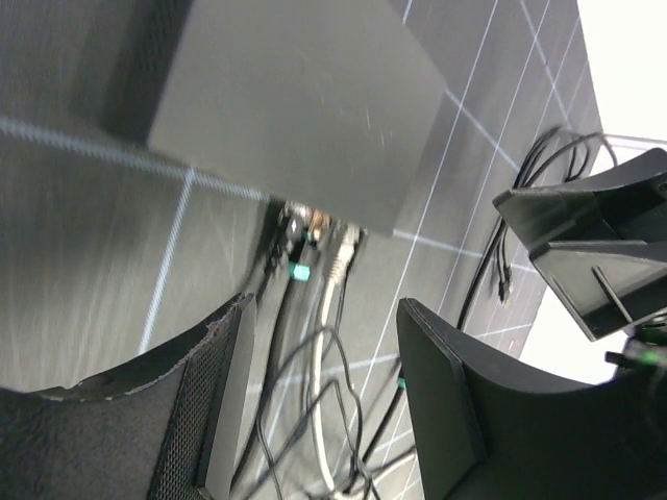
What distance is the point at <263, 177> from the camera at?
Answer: The z-distance from the camera to the point at <263, 177> is 6.3 inches.
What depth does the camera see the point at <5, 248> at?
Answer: Along the camera's viewing axis, the point at <5, 248> is 4.9 inches out.
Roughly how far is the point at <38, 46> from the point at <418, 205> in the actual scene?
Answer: The straight-line distance between the point at <38, 46> and the point at <418, 205> is 9.9 inches.
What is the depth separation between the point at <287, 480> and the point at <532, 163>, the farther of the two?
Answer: The offset in depth of the point at <532, 163> relative to the point at <287, 480> is 7.6 inches.
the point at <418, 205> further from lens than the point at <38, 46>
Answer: Yes.
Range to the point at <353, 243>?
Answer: Relative to the camera, the point at <353, 243> sits at a depth of 9.3 inches.
